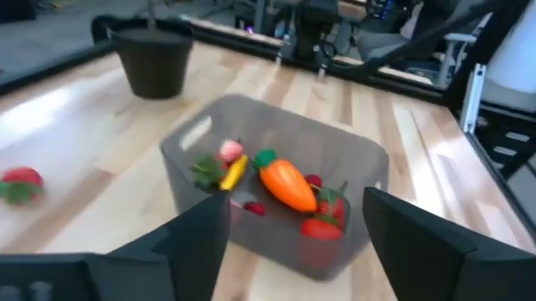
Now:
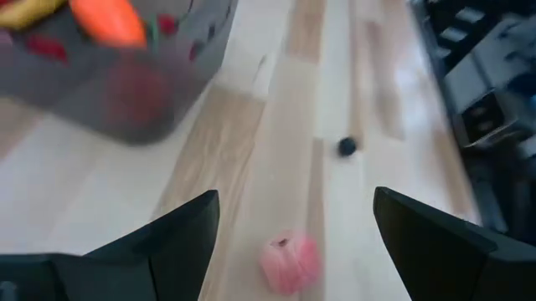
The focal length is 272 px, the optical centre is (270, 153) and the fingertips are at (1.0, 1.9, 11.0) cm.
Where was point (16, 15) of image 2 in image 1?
[229, 184]
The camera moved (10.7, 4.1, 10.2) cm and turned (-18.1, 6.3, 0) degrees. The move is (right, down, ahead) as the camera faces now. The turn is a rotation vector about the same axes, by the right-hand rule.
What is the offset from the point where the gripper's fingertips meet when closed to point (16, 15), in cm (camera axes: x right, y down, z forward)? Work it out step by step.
In image 1: (229, 184)
Lens distortion: small
Corrected for the turn = (229, 184) rotated by (18.1, -6.3, 0) degrees = (197, 97)
Parallax in x = 197 - 16 = 181 px
Pixels from centre = 197 - 270 = -73 px
Depth = (focal length * move right - pixels from centre * move ahead) / parallax = (272 * 10.7 - (-73) * 10.2) / 181 = (2910.4 - (-744.6)) / 181 = 3655 / 181 = 20.2 cm
Right of the camera ~ -19.1 cm
Down from the camera ~ -10.3 cm
Offset = (right, down, depth) - fingertips = (-19.1, -10.3, 20.2) - (1.0, 1.9, 11.0) = (-20.1, -12.2, 9.2) cm
Is that point where the fingertips would close? no
